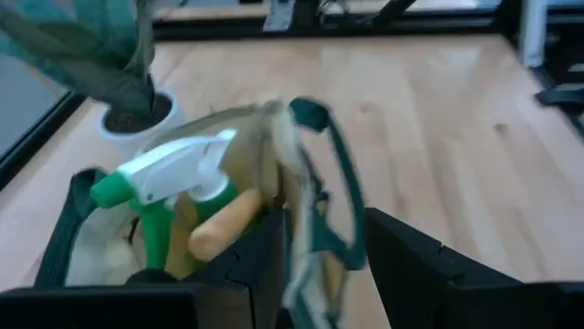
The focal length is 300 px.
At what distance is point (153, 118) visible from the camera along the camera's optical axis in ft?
1.095

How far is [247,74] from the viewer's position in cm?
51.4

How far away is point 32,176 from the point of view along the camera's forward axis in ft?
1.269

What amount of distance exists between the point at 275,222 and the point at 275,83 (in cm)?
42.8

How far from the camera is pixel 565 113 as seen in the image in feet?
1.281

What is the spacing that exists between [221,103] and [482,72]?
1.365 ft

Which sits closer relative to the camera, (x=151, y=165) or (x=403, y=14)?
(x=151, y=165)

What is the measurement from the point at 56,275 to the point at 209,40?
56.6 cm

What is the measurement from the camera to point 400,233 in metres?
0.082

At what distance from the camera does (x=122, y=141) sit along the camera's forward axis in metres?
0.313

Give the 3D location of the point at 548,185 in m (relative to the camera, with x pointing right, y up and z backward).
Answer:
(0.277, -0.020, -0.318)

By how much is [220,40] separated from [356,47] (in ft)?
0.917

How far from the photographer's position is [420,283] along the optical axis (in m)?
0.067

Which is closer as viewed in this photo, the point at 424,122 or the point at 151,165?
the point at 151,165

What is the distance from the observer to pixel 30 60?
233 millimetres

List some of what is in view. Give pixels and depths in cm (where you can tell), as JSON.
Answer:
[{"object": "green spray bottle", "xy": [169, 178], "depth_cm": 14.6}, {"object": "wooden handle", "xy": [226, 228]}]

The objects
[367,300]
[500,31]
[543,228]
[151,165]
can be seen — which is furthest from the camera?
[500,31]

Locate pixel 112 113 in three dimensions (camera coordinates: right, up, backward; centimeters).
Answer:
(-21.4, 6.3, -34.4)
